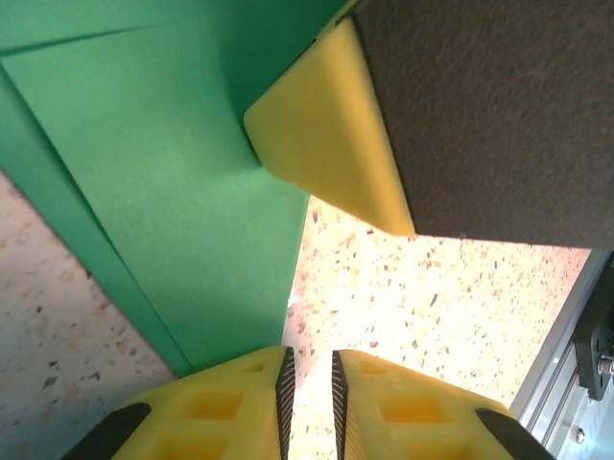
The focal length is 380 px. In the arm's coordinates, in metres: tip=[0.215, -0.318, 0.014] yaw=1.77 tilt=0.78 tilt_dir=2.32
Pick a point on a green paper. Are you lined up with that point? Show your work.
Green paper: pixel (29, 158)
Going straight down, the gripper lands at: (294, 356)
Error right in the image ≈ -0.054 m
Error up in the image ≈ 0.049 m
Image right, in the arm's axes = (cos(yaw), sin(yaw)) = (cos(1.77), sin(1.77)) = (-0.198, 0.980)
Image up, in the arm's axes = (-sin(yaw), cos(yaw)) = (-0.980, -0.198)
Move = error right × image right + error up × image up = -0.054 × (-0.198, 0.980) + 0.049 × (-0.980, -0.198) = (-0.037, -0.063) m
Goal = tip + move = (0.215, -0.318) + (-0.037, -0.063) = (0.178, -0.381) m
Distance to move = √((-0.037)² + (-0.063)²) = 0.073 m
Lined up (within 0.02 m)? 0.073 ≥ 0.02, so no
